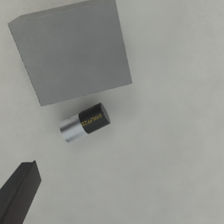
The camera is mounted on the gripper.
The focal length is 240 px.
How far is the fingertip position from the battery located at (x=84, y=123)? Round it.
approx 6 inches

